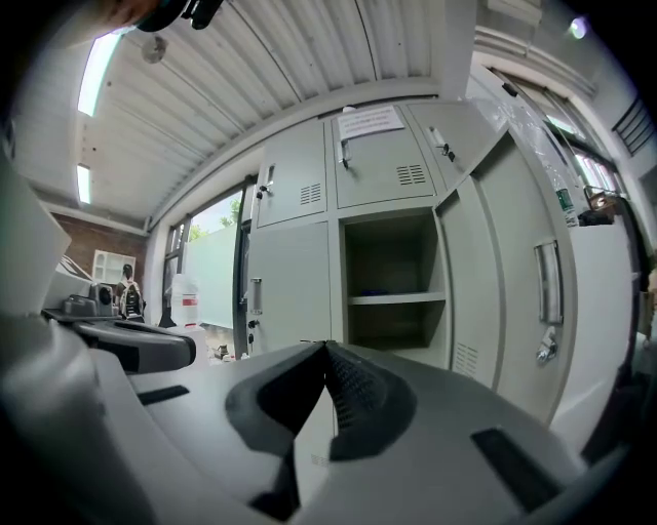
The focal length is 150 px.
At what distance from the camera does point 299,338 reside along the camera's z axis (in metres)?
0.38

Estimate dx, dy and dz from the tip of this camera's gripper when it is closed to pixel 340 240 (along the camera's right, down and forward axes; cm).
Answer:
(4.0, -11.8, 28.7)

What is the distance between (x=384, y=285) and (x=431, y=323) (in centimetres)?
28.1

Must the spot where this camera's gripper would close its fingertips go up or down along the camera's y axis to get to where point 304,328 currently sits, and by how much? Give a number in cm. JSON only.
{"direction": "down", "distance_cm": 11.0}

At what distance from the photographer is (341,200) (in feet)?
1.33

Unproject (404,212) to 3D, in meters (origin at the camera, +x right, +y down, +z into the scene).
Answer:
(0.197, -0.134, 0.359)

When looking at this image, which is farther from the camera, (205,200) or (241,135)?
(205,200)

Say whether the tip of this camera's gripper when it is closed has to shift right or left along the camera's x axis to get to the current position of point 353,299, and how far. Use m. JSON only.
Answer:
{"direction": "right", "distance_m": 0.075}

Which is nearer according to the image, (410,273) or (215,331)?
(410,273)

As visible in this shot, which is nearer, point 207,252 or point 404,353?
point 404,353

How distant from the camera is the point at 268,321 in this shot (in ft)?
1.34

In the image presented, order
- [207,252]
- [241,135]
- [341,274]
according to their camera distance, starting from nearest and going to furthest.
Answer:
[341,274]
[241,135]
[207,252]

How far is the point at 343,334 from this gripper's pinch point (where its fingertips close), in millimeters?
275

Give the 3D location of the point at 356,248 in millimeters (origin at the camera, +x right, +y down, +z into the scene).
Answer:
(142, -82, 743)

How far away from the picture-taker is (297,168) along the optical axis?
0.48 meters

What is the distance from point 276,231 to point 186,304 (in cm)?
127.2

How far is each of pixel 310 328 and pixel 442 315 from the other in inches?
14.10

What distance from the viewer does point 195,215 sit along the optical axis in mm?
2145

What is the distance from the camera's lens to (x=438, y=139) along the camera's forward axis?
1.074 ft

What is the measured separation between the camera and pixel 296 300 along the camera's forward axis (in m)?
0.40

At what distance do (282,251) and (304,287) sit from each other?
12.4 centimetres

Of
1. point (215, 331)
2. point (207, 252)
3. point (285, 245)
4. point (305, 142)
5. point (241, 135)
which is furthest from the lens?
point (207, 252)

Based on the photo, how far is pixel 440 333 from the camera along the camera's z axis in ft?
1.19

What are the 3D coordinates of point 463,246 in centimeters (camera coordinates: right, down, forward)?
(27.4, -3.8, 25.3)

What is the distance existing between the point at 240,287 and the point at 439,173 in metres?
1.65

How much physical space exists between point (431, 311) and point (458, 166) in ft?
1.46

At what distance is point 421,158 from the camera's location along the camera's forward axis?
0.34 m
